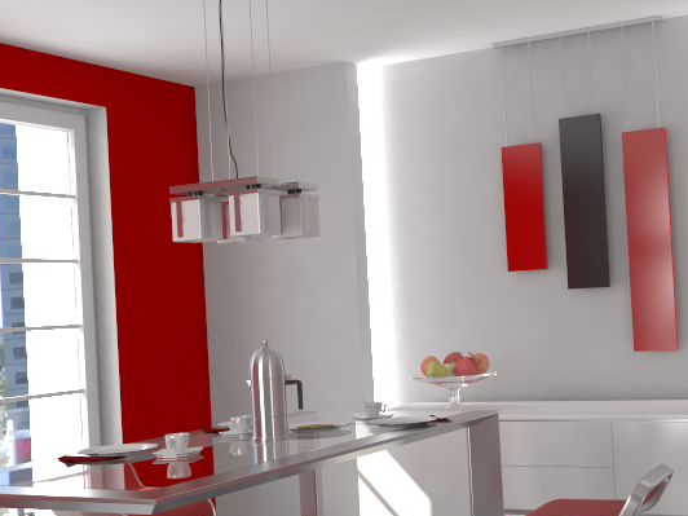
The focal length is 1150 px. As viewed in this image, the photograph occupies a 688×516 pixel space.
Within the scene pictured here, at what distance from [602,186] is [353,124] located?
1318mm

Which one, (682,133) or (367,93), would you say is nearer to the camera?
(682,133)

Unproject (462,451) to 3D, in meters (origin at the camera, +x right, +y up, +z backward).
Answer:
(0.51, -0.83, -4.89)

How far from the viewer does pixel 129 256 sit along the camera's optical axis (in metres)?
5.73

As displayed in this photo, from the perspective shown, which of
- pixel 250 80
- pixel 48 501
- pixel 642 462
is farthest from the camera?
pixel 250 80

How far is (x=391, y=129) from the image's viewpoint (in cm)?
587

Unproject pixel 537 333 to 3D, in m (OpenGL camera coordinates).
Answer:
(0.93, -0.36, -5.44)

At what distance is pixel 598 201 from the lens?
5227 millimetres

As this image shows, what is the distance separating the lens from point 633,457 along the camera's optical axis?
4494 millimetres

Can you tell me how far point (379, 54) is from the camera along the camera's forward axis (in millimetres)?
5656

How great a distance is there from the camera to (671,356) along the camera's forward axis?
5.09 meters

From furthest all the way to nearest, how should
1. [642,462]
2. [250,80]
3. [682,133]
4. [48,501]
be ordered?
[250,80], [682,133], [642,462], [48,501]

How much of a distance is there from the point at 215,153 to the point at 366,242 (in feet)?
3.16

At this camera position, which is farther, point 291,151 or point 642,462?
point 291,151

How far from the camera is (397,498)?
5.05 m

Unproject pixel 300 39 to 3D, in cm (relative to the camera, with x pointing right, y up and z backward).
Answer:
(-19, 99, -527)

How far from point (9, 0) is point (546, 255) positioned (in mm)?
2574

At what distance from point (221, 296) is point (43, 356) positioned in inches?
43.2

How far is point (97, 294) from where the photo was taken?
18.6 ft

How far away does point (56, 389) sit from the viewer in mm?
5426

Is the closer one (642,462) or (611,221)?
(642,462)

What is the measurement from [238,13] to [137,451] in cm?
227

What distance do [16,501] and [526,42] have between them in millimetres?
3629
